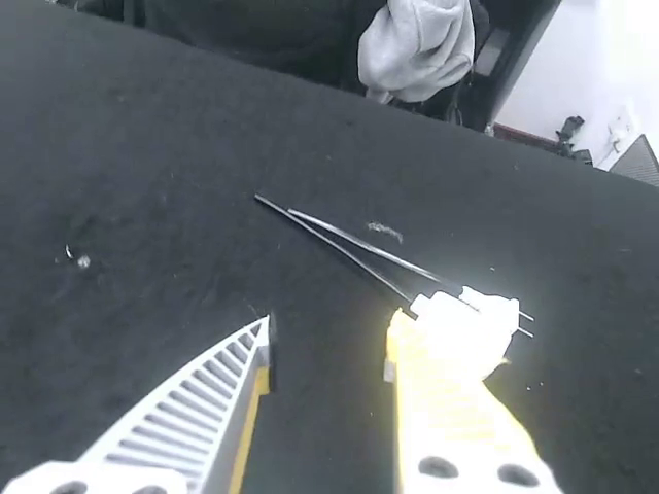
the socket at 463,324 z distance from camera = 25.9 centimeters
nearest to cam (pixel 478,461|pixel 402,63) = pixel 478,461
viewer distance to pixel 236,105 = 37.4 centimeters
farthest of pixel 366,388 and pixel 115,102 = pixel 115,102
pixel 647,114 vs pixel 342,171 nearer camera = pixel 342,171
